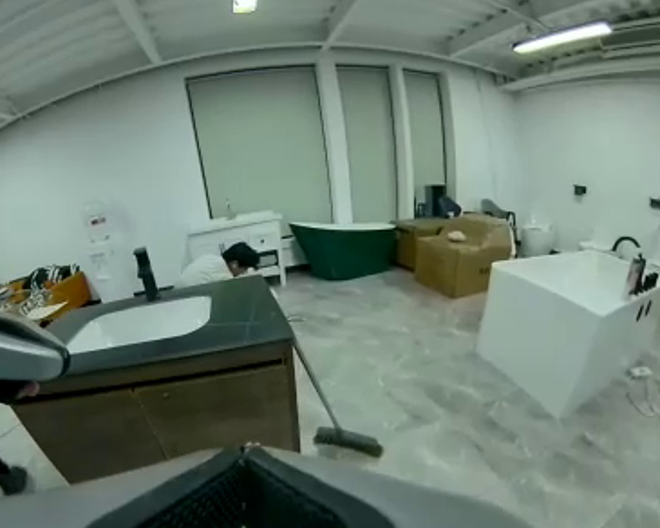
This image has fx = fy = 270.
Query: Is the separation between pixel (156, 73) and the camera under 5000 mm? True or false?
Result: True.
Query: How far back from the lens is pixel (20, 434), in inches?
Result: About 27.7 in.
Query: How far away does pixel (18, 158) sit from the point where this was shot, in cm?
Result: About 196.5 cm.
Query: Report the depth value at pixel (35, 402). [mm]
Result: About 353 mm.
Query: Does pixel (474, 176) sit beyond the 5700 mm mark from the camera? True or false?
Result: False.
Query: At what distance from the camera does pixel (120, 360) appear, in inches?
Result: About 17.6 in.
